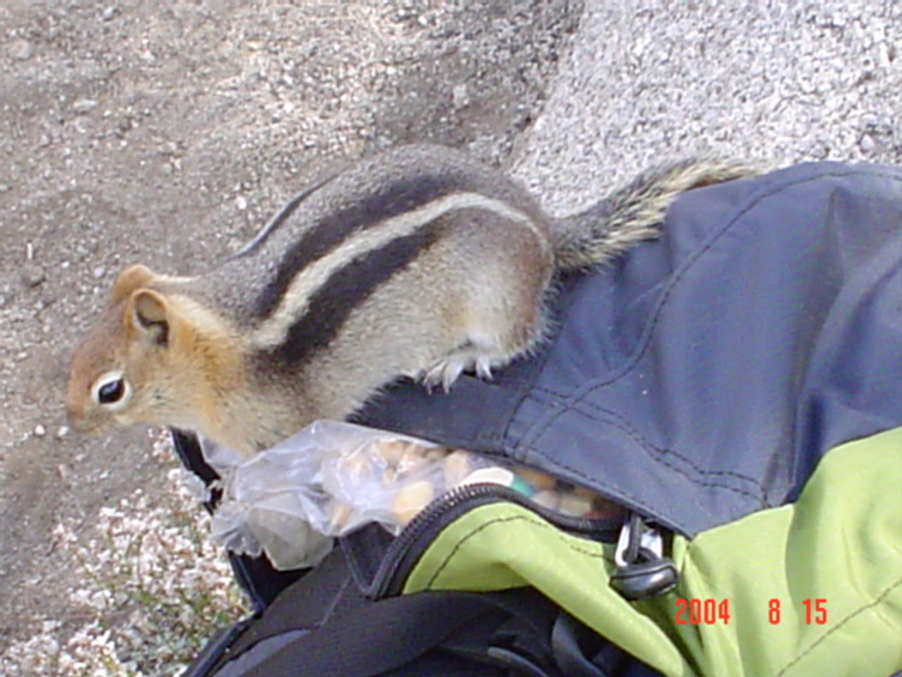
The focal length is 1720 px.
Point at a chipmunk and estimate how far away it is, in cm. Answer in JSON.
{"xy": [354, 298], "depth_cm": 58.7}
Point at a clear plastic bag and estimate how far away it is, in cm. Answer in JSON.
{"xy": [351, 488], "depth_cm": 53.2}
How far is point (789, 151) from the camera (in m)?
0.73
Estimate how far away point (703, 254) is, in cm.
54.6
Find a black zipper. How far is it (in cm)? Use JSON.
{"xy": [457, 508], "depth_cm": 47.2}
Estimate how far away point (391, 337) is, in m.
0.60
